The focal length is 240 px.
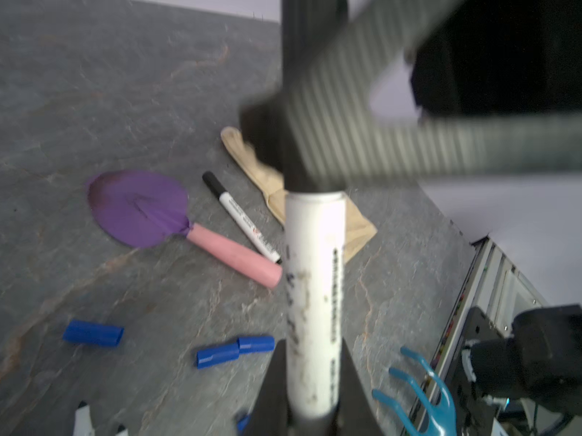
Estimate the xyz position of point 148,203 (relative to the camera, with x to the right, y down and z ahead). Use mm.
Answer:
(-133, -13, 241)

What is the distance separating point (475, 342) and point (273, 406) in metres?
0.407

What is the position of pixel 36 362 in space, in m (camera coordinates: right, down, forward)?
(-0.177, 0.095, 0.184)

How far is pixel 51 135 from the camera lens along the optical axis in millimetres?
265

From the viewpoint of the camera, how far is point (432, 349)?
32.3 cm

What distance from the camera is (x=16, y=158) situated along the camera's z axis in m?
0.242

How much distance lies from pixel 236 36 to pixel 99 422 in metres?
0.587

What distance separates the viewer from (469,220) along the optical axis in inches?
21.49

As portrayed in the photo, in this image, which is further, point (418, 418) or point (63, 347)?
point (418, 418)

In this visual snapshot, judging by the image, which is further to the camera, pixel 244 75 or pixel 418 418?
pixel 244 75

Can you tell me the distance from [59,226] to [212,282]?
5.46 inches

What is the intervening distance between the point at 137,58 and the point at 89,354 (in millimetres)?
363

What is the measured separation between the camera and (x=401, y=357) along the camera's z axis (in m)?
0.299

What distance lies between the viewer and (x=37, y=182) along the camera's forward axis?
0.785 feet

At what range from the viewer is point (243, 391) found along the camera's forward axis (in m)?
0.220

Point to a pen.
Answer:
(314,264)

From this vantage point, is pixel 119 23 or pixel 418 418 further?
pixel 119 23

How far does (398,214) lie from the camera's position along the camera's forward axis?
0.438m
